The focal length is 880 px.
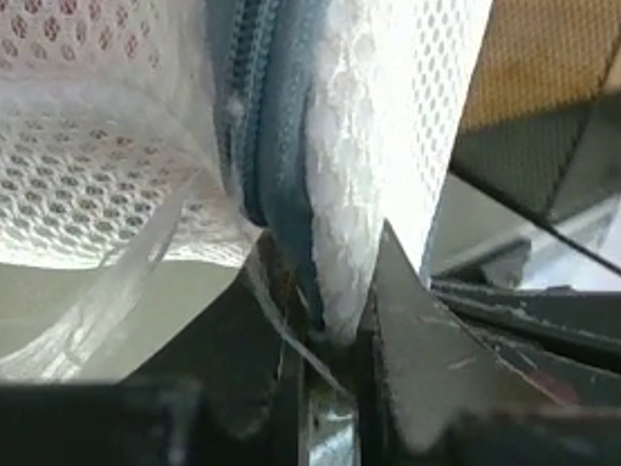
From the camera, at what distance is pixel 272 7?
3.72 inches

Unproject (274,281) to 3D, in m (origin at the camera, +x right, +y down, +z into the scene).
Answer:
(-0.004, 0.006, 0.109)

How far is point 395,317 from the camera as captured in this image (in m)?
0.098

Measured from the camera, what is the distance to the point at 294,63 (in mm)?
96

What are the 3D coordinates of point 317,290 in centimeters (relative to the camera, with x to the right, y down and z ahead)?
(0.1, 0.6, 10.5)

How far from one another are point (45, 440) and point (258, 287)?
0.073 m

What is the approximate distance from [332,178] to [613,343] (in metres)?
0.145

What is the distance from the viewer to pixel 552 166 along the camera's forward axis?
1.555 feet

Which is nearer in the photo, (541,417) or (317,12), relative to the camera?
(541,417)

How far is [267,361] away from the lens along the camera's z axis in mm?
86

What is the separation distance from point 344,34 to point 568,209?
1.197ft

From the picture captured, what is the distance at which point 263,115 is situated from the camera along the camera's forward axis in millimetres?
100

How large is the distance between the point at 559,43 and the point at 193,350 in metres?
0.486

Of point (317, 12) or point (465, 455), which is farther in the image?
point (317, 12)

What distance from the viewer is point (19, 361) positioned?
34.3cm

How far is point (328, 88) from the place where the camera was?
98mm

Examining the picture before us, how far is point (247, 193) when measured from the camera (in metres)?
0.104

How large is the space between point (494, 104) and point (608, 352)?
1.015 feet

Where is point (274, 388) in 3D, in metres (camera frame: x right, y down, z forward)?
(-0.003, 0.013, 0.078)

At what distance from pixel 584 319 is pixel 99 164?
13.9 centimetres
